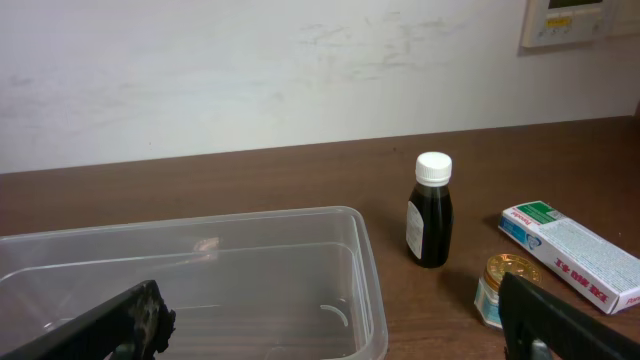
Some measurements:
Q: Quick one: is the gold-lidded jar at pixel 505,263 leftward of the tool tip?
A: No.
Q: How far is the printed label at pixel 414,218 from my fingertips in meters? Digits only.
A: 0.241
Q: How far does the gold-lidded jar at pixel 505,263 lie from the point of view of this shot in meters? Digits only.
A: 0.257
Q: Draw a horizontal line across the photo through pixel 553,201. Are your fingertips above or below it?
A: Below.
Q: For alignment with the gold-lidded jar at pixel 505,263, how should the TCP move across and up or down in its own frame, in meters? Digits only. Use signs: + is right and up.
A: 0.149, -0.097
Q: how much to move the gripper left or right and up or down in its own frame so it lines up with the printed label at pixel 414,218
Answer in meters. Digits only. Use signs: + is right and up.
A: 0.094, -0.096
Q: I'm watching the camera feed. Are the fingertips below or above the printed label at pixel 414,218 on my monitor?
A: Below.
